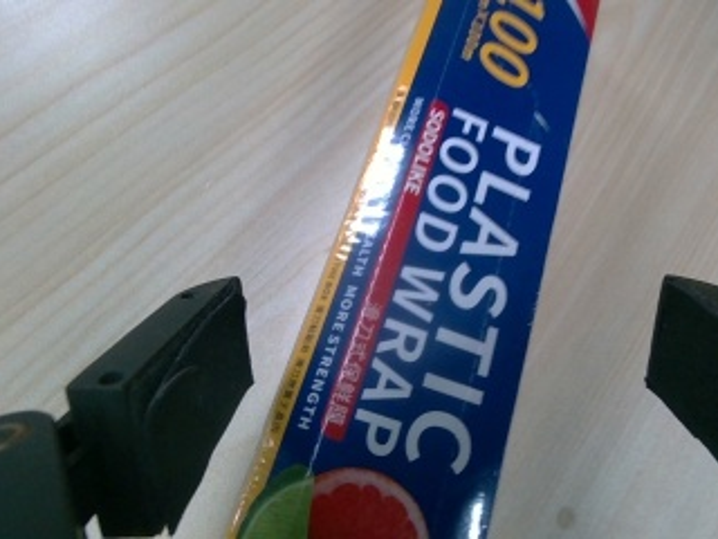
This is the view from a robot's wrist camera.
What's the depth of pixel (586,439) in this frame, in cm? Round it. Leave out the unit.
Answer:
15
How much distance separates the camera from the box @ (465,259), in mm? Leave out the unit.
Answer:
111
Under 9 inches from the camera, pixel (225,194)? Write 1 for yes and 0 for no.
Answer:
1
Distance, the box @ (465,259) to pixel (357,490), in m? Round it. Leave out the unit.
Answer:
0.05
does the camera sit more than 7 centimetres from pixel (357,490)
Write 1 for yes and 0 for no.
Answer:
1
